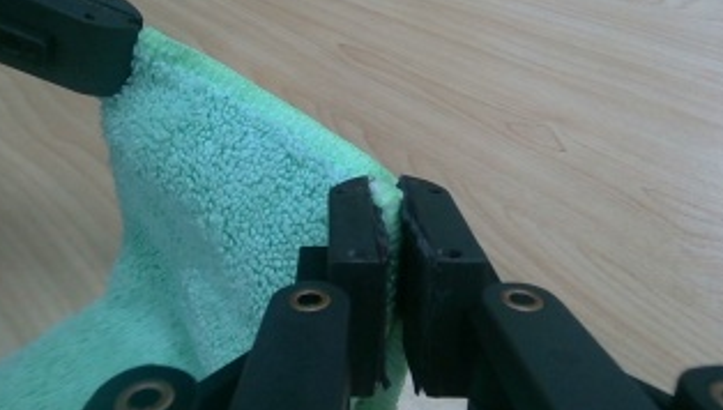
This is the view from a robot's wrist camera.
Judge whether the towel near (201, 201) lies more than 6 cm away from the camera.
yes
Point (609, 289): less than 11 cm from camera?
no
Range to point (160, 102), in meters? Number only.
0.130
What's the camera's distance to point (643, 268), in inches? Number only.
7.8
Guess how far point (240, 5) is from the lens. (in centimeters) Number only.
36.6
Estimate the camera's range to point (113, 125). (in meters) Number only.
0.135
